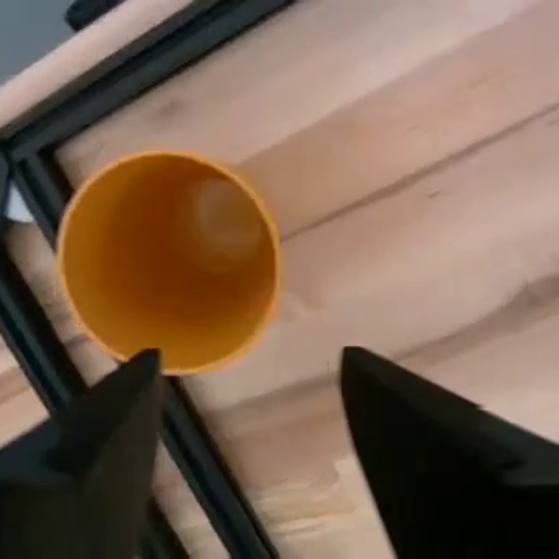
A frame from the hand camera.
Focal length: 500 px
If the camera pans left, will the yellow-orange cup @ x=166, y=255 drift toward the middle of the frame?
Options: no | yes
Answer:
yes
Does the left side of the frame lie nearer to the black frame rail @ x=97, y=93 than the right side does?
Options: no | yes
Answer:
yes
